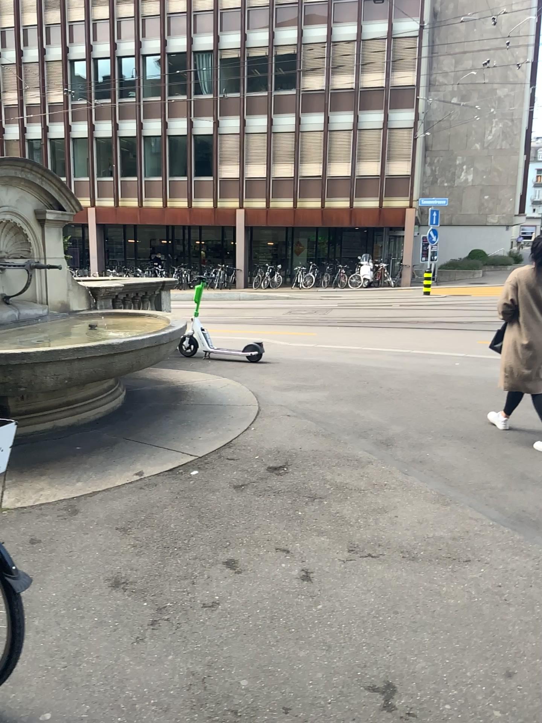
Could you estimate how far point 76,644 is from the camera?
2.26m

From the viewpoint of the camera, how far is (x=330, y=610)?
2477mm

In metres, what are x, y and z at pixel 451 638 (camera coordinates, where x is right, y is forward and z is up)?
(0.70, 2.30, -1.09)

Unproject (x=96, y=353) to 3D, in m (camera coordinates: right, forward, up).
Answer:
(-1.29, 4.44, 0.00)

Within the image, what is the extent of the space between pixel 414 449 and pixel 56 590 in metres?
2.76

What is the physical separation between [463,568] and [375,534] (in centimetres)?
49

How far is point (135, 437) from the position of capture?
4637 millimetres

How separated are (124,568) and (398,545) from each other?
4.42 ft

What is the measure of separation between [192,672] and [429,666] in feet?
2.77

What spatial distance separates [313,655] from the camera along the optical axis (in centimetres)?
220

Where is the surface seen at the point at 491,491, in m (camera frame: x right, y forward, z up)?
(1.36, 3.69, -0.85)

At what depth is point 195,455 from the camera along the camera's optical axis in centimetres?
428

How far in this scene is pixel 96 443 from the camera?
4.50 metres

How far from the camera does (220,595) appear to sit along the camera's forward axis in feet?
8.45

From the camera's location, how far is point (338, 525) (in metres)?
3.24

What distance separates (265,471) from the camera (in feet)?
13.1

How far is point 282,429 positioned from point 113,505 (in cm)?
178

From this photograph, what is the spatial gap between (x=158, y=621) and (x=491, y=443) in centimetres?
311
